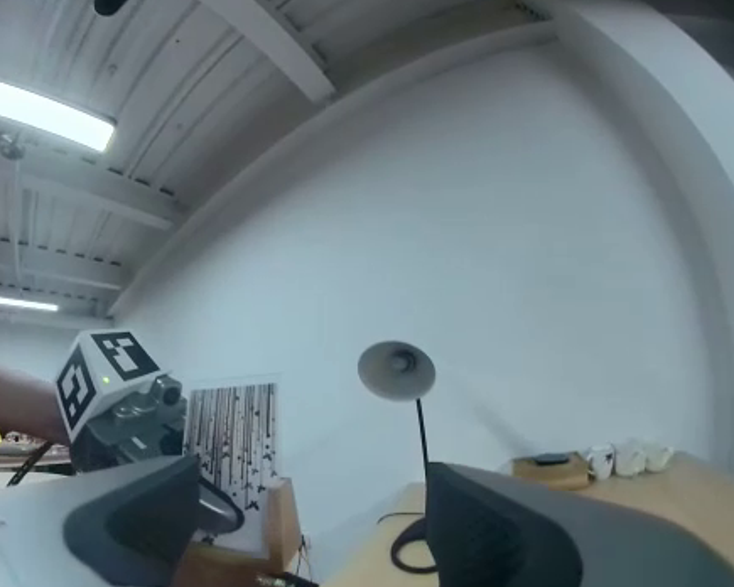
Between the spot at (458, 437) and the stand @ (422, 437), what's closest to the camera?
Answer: stand @ (422, 437)
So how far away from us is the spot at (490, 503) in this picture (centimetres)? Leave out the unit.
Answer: 5.1
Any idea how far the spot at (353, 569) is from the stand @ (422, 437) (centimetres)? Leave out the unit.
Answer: 34.2
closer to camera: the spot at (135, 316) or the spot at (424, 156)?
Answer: spot at (424, 156)
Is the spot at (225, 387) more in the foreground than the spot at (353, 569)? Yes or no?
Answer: yes
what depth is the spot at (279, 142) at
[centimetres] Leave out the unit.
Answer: 142.0
